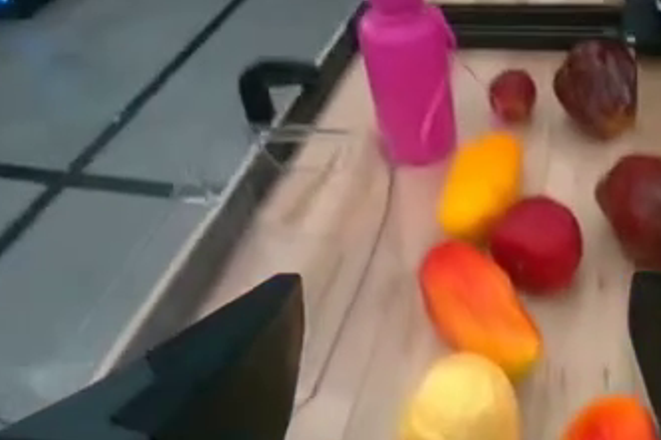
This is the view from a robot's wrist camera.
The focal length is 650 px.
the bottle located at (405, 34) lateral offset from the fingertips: left: 0.021 m
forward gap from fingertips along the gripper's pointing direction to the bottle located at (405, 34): 0.424 m
